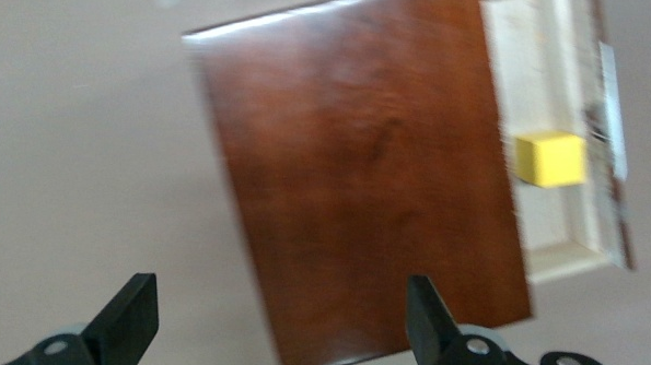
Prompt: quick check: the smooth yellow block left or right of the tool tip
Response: Right.

